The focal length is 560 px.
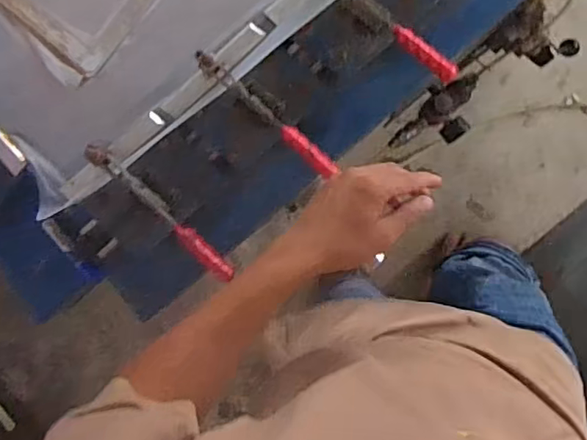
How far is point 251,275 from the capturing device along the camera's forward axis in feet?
1.564

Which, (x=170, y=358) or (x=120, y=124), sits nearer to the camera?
(x=170, y=358)

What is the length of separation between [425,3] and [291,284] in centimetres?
40.6

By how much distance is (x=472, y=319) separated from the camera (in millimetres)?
682

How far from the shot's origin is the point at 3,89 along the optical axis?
67.7 centimetres

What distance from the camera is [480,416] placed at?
15.81 inches

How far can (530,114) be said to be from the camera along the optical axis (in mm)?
1363

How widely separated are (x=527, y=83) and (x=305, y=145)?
93.5 centimetres

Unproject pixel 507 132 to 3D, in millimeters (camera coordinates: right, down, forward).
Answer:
(517, -223, 1385)

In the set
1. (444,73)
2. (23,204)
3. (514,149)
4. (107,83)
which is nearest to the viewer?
(444,73)

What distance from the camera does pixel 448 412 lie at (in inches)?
15.58

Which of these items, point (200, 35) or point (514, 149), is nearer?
point (200, 35)

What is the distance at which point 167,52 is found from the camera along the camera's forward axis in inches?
26.85

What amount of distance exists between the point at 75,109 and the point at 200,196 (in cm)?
19.1

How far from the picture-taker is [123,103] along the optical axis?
67.7cm

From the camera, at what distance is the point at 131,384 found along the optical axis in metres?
0.443

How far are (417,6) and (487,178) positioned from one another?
816mm

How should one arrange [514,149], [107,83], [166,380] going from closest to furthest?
[166,380]
[107,83]
[514,149]

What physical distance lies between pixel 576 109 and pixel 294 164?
3.156 ft

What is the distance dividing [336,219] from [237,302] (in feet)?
0.352

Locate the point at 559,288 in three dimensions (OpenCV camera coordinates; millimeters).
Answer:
(566, 135, 1271)

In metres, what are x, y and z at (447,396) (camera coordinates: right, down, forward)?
(0.106, 0.120, 0.423)

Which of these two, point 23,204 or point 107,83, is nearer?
point 107,83
